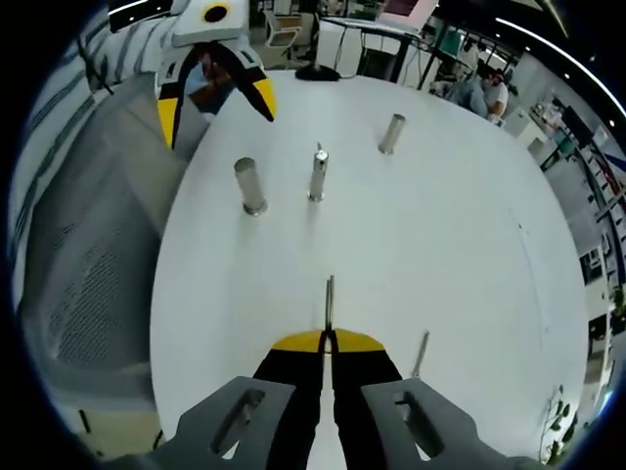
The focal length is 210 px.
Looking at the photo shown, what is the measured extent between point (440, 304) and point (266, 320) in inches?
7.10

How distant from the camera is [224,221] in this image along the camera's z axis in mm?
207

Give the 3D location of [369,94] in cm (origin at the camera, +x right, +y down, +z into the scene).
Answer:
(10.6, -33.2, 38.6)

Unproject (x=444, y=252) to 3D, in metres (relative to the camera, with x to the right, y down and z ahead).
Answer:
(0.148, 0.016, 0.223)

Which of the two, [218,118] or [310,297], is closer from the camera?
[310,297]

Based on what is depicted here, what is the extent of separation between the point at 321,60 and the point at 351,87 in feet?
4.274

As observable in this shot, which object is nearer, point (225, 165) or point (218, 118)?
point (225, 165)

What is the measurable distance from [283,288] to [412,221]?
16.7 cm

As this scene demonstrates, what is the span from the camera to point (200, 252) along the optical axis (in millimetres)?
188

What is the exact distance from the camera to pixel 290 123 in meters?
0.294

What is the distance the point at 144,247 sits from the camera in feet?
0.611

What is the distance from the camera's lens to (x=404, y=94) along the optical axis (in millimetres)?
426

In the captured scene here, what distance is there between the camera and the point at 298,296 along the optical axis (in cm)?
18.3

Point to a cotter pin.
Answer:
(330, 299)

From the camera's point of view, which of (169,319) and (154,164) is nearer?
(169,319)

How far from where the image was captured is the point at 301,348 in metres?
0.086

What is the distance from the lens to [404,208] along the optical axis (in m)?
0.243

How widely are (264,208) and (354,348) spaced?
173 millimetres
